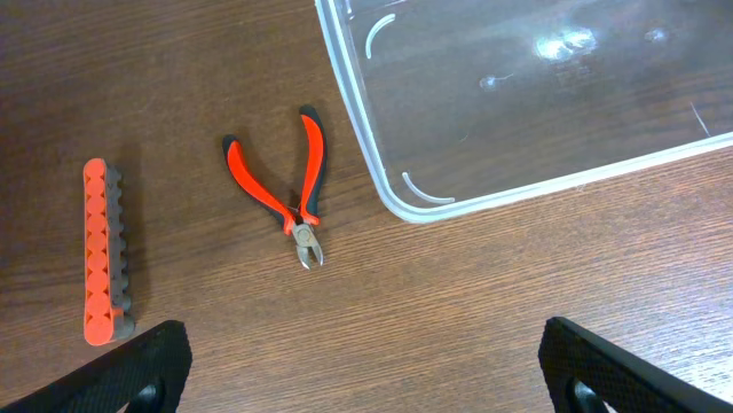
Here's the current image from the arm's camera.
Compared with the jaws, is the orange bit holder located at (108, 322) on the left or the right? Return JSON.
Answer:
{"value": "left"}
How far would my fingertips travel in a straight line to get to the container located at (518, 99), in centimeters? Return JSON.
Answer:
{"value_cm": 22.2}
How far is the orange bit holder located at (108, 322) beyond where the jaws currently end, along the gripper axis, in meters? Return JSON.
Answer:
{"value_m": 0.102}
